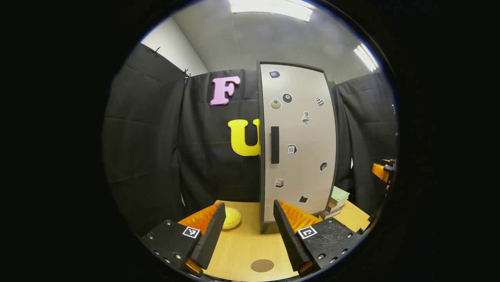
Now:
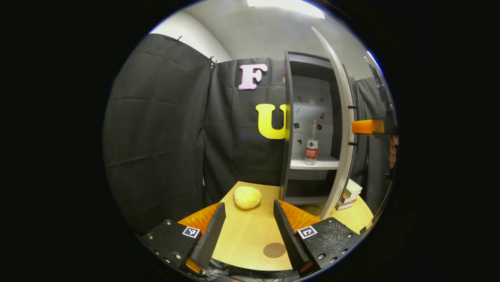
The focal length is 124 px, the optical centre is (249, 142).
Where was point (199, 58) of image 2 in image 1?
[173, 72]
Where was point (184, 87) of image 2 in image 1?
[156, 104]
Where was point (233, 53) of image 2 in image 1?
[208, 65]
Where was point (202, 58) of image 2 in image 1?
[176, 71]
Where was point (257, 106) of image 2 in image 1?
[229, 122]
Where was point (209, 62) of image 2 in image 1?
[183, 76]
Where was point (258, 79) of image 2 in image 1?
[231, 93]
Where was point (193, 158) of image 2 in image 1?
[169, 178]
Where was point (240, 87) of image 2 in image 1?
[211, 102]
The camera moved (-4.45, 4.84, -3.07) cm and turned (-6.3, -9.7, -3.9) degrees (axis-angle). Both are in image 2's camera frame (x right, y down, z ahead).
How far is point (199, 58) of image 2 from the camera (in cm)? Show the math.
Match in image 1: (173, 72)
Lens distortion: too large to triangulate
Depth by eye ≈ 98.4 cm
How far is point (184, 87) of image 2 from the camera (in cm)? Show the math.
Match in image 1: (156, 104)
Lens distortion: too large to triangulate
Depth by eye ≈ 91.7 cm
